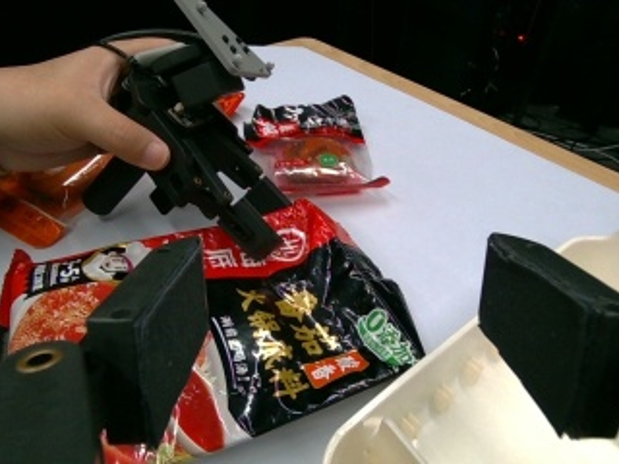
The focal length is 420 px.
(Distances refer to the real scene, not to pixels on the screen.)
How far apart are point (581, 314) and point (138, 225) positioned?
1.017ft

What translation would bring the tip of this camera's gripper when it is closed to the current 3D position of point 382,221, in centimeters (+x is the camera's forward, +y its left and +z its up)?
(22.5, -4.9, 1.5)

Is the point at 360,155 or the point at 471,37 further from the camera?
the point at 471,37

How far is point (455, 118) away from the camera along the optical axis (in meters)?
0.47

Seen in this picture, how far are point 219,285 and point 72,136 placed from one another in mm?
122

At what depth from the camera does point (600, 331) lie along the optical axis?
0.07m

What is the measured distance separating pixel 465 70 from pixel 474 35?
12.7 centimetres

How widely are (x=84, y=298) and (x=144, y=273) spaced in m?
0.16

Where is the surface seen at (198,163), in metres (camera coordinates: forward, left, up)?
(0.245, 0.065, 0.040)

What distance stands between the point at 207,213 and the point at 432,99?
390 millimetres

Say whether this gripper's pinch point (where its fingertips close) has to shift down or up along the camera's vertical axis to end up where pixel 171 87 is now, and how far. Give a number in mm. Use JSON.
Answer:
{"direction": "up", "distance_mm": 94}

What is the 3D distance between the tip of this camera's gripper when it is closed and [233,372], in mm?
122

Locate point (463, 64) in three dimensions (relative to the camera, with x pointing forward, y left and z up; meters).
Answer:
(1.564, -0.574, 0.625)

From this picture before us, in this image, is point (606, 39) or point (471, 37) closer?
point (471, 37)

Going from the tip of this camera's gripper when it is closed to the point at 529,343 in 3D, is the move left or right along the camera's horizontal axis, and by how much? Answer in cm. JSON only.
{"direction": "right", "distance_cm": 3.5}

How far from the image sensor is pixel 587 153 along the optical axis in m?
1.70

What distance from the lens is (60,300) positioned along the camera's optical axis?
21.4cm

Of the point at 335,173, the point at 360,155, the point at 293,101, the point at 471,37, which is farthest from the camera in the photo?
the point at 471,37

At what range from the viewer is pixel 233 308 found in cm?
23.9

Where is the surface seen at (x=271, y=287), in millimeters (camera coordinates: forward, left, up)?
(258, 23, -34)

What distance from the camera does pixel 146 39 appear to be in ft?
0.86

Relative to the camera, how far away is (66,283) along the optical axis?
22.5 centimetres

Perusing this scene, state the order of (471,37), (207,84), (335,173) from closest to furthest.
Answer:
(207,84)
(335,173)
(471,37)

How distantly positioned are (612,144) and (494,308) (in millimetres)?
2129

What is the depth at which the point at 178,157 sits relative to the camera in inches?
9.49

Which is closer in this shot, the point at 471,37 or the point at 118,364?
the point at 118,364

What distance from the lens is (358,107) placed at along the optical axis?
19.07 inches
